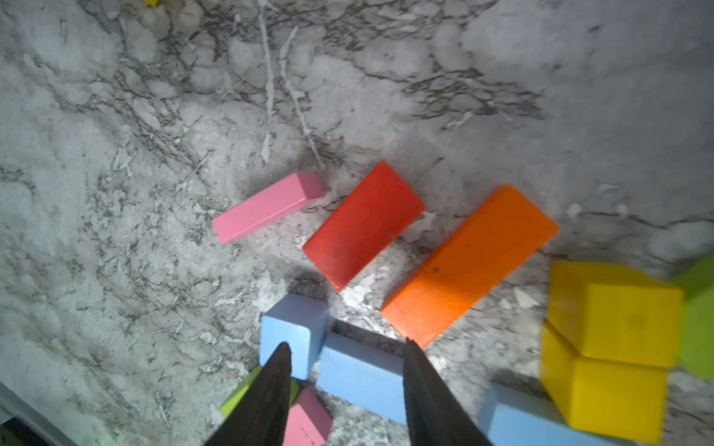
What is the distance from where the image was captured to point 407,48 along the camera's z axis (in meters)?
0.14

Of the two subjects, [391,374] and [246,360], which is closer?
[391,374]

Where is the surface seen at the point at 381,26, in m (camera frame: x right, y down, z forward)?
(0.019, -0.098, 0.138)

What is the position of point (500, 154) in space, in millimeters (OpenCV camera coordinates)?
(79, -30, 129)

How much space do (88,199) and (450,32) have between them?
293mm

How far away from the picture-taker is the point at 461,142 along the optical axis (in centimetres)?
13.3

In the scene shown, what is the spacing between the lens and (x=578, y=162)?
12.1cm

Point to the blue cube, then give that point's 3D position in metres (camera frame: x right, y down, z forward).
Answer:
[294,328], at (-0.030, 0.058, 0.139)

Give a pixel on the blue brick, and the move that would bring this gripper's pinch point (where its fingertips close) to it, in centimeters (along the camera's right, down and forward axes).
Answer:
[359,378], offset (0.6, 3.8, 5.2)

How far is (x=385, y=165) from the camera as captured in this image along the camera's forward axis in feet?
0.38

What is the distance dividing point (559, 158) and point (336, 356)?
155 millimetres

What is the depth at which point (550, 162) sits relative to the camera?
4.89 inches

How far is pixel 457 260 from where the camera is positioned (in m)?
0.13

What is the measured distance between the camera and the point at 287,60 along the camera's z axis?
153 mm

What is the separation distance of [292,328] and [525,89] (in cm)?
16.8

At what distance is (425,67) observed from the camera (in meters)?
0.13

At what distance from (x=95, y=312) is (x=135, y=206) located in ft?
0.35

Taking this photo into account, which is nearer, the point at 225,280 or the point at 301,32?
the point at 301,32

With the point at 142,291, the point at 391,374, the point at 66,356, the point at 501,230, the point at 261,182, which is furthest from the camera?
the point at 66,356
